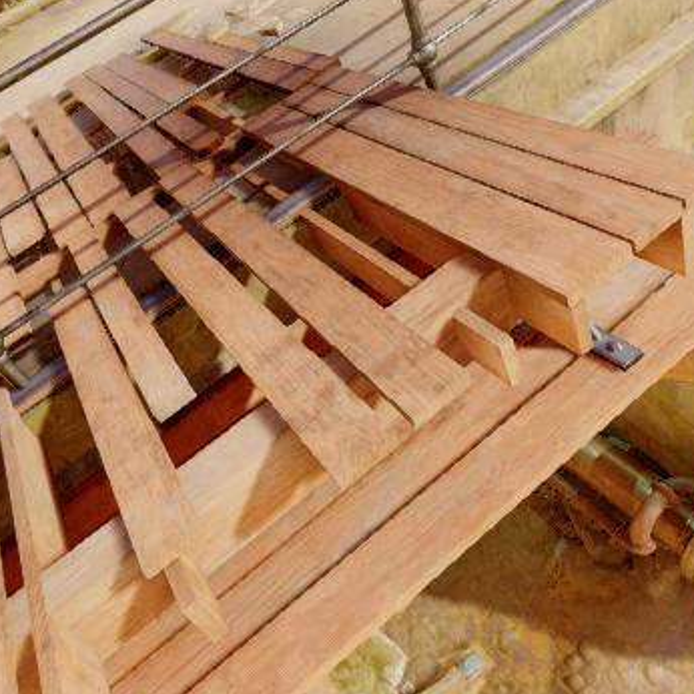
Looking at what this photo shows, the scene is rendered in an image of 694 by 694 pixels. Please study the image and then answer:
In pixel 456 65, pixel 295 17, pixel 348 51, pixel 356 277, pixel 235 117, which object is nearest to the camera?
pixel 356 277

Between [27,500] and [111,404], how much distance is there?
35cm

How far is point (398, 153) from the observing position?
7.65ft

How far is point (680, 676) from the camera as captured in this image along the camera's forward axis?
6994 millimetres

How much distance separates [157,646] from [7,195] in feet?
8.67

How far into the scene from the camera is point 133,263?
2.71 meters

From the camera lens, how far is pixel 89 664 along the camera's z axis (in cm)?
164

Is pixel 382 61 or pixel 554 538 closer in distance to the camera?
pixel 382 61

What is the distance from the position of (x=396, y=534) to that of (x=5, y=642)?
1.18 meters

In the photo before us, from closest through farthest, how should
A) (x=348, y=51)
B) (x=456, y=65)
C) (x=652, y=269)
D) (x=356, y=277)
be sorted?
(x=356, y=277) < (x=652, y=269) < (x=456, y=65) < (x=348, y=51)

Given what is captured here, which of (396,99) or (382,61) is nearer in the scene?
(396,99)

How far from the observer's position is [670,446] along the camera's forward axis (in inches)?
276

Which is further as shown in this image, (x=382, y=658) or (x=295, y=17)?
(x=382, y=658)

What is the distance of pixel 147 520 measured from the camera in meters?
1.62

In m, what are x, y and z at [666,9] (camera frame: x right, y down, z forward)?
(1.48, -1.59, 2.97)

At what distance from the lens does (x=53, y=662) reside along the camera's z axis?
1.49 meters

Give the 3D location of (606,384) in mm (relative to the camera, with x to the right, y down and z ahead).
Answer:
(864, 102, 2339)

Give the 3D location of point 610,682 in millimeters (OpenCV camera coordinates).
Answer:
(2481, 3152, 7156)

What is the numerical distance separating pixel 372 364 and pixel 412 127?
1.16 m

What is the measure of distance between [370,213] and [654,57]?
163 centimetres

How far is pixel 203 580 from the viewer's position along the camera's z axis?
1713mm

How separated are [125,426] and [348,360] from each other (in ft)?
2.26

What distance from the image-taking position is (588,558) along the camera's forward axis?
768 centimetres
